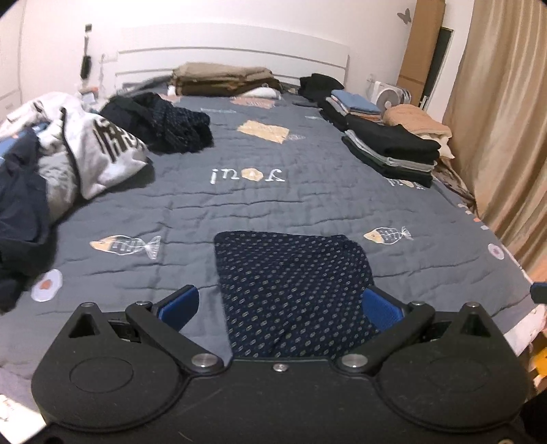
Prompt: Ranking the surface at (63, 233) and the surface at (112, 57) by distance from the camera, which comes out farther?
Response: The surface at (112, 57), I'd say.

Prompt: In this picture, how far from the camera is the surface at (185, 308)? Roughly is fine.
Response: It's roughly 11 cm from the lens.

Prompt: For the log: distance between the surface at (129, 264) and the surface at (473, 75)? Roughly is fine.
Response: About 202 cm apart.

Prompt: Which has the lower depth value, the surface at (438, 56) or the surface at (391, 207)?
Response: The surface at (391, 207) is nearer.

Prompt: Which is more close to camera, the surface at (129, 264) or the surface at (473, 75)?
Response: Going with the surface at (129, 264).

